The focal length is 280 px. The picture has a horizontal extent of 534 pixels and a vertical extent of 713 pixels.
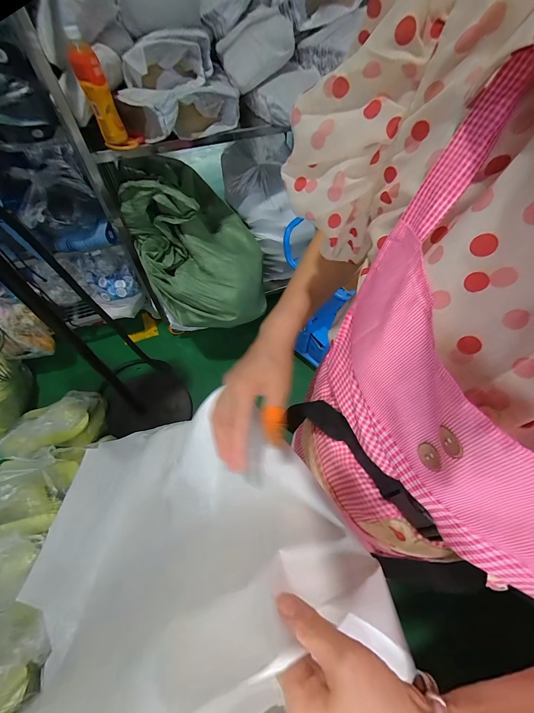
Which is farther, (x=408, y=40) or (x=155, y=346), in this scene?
(x=155, y=346)

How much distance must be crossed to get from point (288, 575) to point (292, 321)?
0.810 feet

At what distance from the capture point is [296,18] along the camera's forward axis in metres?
0.89

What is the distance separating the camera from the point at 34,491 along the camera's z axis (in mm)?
846

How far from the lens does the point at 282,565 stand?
0.25 metres

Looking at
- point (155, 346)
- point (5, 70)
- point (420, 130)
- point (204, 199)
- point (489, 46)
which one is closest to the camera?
point (489, 46)

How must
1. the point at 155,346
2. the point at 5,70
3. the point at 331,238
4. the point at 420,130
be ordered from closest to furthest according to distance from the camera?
the point at 420,130 → the point at 331,238 → the point at 5,70 → the point at 155,346

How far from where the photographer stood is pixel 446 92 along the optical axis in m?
0.16

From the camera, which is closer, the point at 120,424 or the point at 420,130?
the point at 420,130

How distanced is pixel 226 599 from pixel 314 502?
0.11m

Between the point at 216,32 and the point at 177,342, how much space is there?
3.838 feet

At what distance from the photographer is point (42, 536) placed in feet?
2.81

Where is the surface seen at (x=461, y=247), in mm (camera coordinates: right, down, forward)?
(99, -56, 145)

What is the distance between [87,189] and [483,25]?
4.366 feet

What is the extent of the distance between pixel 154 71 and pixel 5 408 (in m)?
1.32

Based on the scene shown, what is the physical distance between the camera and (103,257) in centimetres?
120.7

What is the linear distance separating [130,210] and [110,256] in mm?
328

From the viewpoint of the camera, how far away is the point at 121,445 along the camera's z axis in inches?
31.00

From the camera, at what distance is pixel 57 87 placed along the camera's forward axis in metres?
0.75

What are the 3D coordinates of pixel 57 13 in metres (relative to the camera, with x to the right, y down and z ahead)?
(-0.487, -0.797, 0.659)

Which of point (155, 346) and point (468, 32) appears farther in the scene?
point (155, 346)

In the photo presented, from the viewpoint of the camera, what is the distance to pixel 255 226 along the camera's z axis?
3.945ft

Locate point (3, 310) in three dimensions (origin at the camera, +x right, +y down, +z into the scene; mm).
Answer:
(-1151, -200, 1239)
